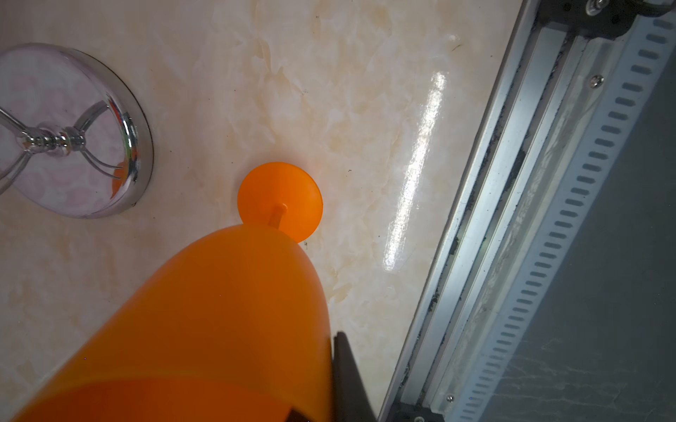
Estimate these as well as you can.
What is the direct line distance between the spot at column 388, row 213 and the spot at column 71, row 253 (millimeters)? Reply in plain English.

Around 359 mm, point to point.

Depth reading at the spot at column 380, row 196 (millimeters)? Reply in plain English.

The spot at column 380, row 196 sits about 241 mm away.

For this image, determine the depth of the spot at column 71, row 253. Use millimeters. Reply in plain English.

The camera is 269 mm from the spot at column 71, row 253.

Find the distance between the spot at column 281, row 150 and the camera. Use millimeters. Reply in plain English.

Somewhere near 231 mm.

depth from camera for the spot at column 138, row 210
Use millimeters. Reply in plain English.

The spot at column 138, row 210 sits about 252 mm away.

In this image, is the spot at column 388, row 213 over 530 mm away from the camera? Return a boolean.

False

what is distance of the spot at column 57, row 82 to the camera
Use millimeters. Reply in plain English.

203 mm from the camera.

